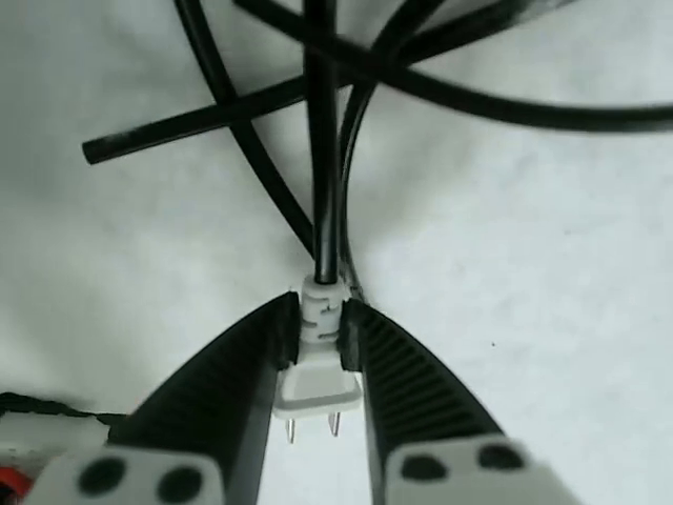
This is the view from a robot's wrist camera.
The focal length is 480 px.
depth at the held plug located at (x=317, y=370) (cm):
12.8
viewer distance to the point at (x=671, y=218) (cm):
11.6
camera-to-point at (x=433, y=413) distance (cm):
8.9
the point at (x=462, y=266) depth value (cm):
13.3
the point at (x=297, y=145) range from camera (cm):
12.0
